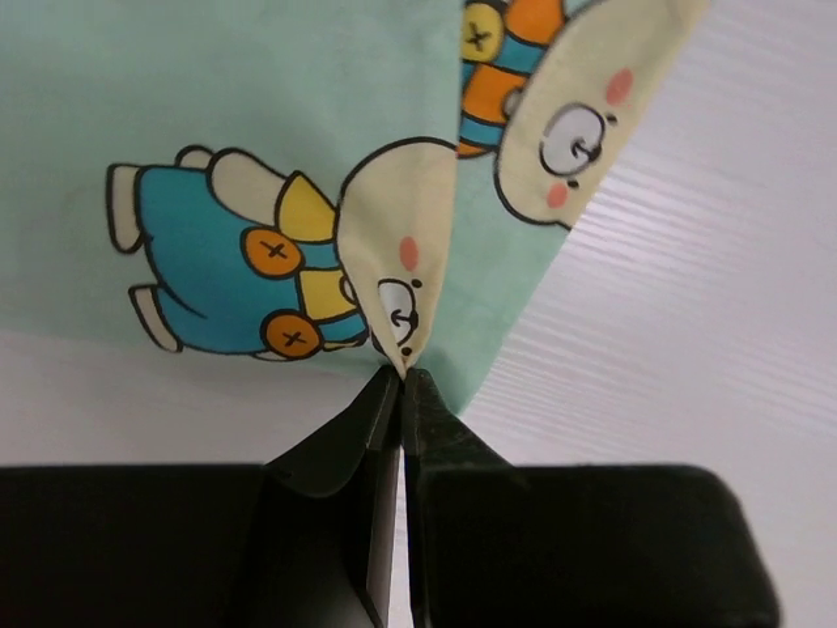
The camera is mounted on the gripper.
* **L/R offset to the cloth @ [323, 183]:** 1.9 centimetres to the left
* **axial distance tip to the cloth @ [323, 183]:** 2.8 centimetres
